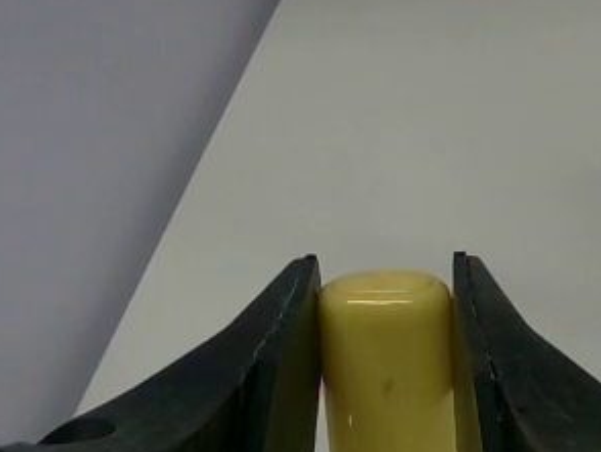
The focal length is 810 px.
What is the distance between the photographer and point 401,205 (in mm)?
457

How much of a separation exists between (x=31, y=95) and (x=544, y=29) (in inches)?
14.03

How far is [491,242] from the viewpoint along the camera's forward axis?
1.308 ft

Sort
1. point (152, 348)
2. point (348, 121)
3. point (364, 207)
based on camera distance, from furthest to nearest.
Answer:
1. point (152, 348)
2. point (348, 121)
3. point (364, 207)

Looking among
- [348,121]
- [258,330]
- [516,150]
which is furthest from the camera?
[348,121]

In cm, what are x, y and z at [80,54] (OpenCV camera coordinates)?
(-15.7, -12.4, 60.2)

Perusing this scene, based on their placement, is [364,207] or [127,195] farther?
[127,195]

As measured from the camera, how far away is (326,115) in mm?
549

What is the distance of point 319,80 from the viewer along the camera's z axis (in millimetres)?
570

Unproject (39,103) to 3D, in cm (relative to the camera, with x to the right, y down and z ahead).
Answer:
(-18.1, -8.7, 59.2)

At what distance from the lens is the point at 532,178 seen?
1.298 ft

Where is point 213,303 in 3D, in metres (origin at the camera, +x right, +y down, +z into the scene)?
(-0.055, 0.050, 0.548)

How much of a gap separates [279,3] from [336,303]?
588 mm

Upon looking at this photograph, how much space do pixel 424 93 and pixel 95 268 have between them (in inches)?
11.55

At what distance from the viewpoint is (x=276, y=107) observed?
596 millimetres

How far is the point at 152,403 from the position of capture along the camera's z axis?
0.089 meters

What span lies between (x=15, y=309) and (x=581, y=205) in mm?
412

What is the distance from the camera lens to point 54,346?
0.626m

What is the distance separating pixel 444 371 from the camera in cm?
14.0

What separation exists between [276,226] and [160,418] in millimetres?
450

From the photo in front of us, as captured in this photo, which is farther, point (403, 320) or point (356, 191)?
point (356, 191)

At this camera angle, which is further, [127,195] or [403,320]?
[127,195]

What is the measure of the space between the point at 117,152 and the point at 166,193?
0.171ft
